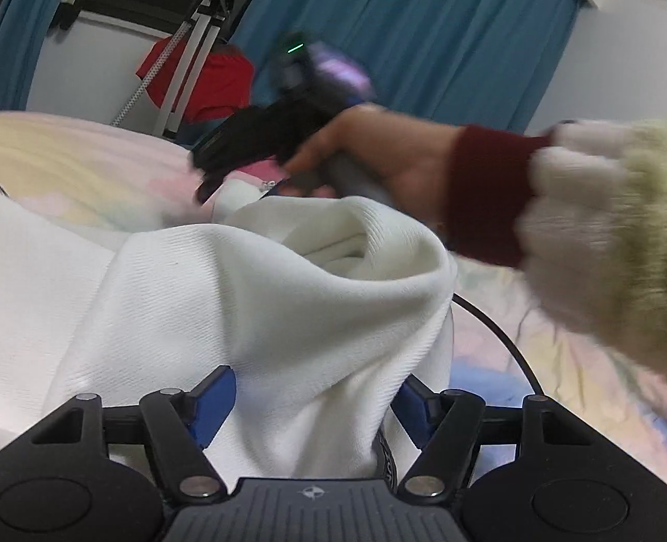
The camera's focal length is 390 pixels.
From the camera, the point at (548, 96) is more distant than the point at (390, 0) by 36 centimetres.
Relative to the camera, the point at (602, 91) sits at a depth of 150 centimetres.
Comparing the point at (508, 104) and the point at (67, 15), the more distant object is the point at (508, 104).
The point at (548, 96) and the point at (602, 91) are 36 centimetres apart.
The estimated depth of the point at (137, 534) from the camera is 4 centimetres.
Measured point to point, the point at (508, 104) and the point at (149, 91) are 179 centimetres apart.
